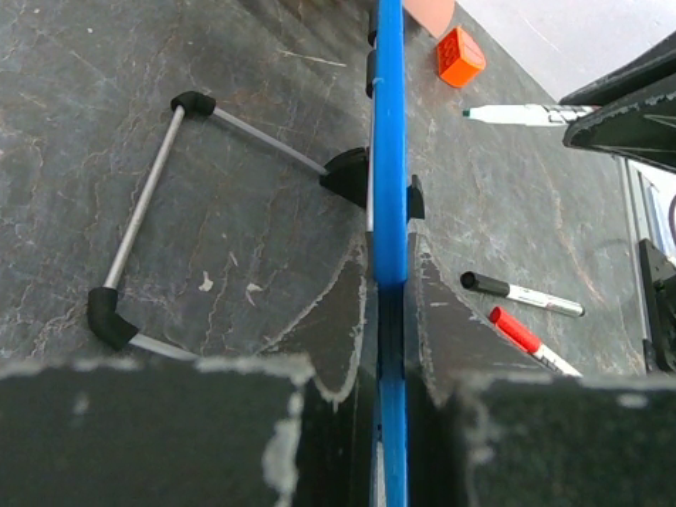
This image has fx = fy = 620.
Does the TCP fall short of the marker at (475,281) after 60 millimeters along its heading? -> yep
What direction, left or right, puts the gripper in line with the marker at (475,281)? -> right
